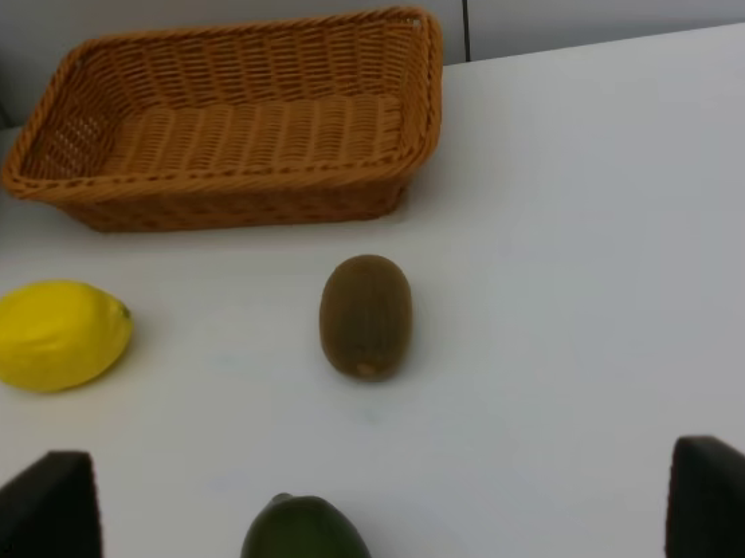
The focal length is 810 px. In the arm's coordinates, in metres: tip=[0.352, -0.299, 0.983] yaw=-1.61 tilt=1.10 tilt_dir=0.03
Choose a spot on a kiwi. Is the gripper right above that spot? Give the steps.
Kiwi: at (364, 315)
Spot straight below the gripper: below the picture
Error right in the picture ≈ -0.033 m
Error up in the picture ≈ 0.218 m
Picture right, in the arm's axes = (cos(yaw), sin(yaw)) = (cos(-1.61), sin(-1.61)) = (-0.039, -0.999)
Picture up, in the arm's axes = (-sin(yaw), cos(yaw)) = (0.999, -0.039)
Move = error right × picture right + error up × picture up = -0.033 × (-0.039, -0.999) + 0.218 × (0.999, -0.039) = (0.219, 0.024) m
Goal = tip + move = (0.352, -0.299) + (0.219, 0.024) = (0.571, -0.275) m
Length of the move = √(0.219² + 0.024²) = 0.220 m
Lined up (within 0.02 m)? 0.220 ≥ 0.02, so no
